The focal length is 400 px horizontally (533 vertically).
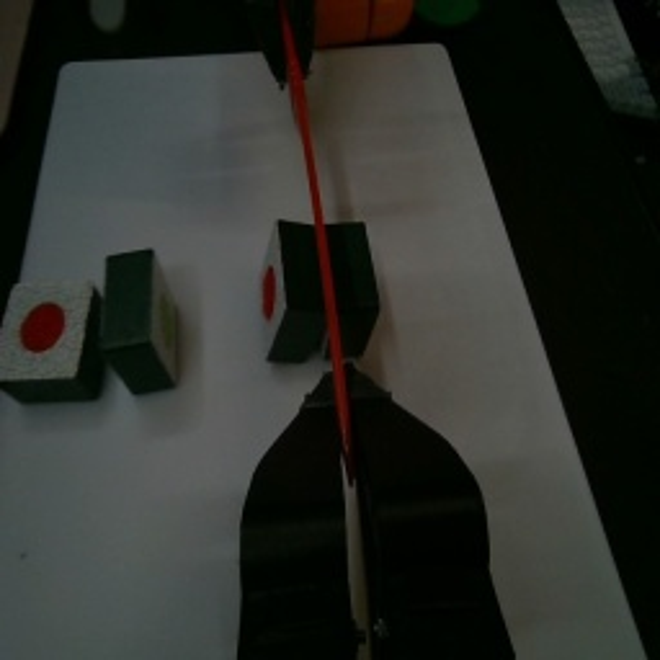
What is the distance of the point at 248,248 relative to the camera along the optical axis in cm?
19.3

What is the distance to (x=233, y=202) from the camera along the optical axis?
0.202 meters

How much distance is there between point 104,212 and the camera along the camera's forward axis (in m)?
0.202

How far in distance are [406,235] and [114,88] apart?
7.07 inches

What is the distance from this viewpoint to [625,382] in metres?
0.180

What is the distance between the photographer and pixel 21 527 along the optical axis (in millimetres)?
154

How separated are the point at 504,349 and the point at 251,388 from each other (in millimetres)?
118

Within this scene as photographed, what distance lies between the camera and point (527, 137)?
231 millimetres

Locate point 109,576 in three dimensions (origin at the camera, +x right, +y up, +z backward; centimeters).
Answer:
(-8.3, -6.7, -14.7)

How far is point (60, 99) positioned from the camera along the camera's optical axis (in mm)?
224

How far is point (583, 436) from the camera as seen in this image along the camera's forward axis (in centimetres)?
17.1

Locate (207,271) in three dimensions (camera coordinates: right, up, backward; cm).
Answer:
(-5.8, 2.3, -18.8)

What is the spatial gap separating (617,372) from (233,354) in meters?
0.176

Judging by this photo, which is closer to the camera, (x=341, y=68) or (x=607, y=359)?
(x=607, y=359)

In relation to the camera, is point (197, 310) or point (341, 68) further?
point (341, 68)

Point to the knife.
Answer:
[331,310]

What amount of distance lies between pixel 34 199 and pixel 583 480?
0.914ft

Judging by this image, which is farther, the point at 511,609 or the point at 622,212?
the point at 622,212

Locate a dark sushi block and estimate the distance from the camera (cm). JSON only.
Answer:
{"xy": [354, 279], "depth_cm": 15.0}
